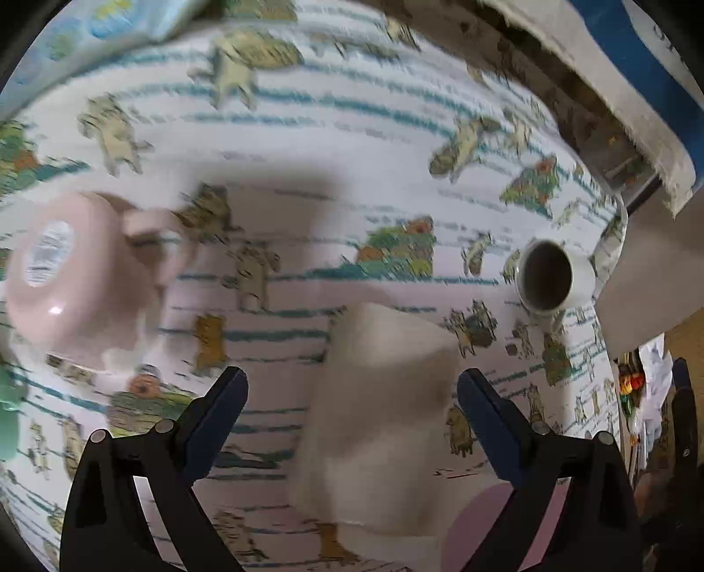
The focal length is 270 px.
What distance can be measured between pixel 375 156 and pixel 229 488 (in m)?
0.209

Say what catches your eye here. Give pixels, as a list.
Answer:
- beige cup (81, 286)
- mint cup (7, 418)
- mauve cup (471, 525)

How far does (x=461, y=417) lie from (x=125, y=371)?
0.240 metres

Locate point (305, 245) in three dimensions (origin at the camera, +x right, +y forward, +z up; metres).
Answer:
(-0.033, 0.195, 0.035)

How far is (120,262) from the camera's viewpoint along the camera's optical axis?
0.091 m

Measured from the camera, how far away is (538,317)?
0.273 m

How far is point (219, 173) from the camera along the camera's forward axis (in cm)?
12.1

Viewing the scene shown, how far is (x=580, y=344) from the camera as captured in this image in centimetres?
28.4

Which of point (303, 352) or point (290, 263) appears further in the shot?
point (290, 263)

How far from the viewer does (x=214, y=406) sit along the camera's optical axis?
78 millimetres

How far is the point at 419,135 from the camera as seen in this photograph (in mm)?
128

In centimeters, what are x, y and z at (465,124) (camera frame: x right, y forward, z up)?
(6.6, 12.3, 9.7)

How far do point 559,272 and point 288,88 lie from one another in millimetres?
304

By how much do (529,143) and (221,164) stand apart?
0.197 metres

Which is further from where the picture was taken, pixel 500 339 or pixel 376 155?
pixel 500 339

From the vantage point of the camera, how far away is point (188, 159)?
0.106 metres

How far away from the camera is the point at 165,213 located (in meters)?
0.125

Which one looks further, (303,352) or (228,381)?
(303,352)
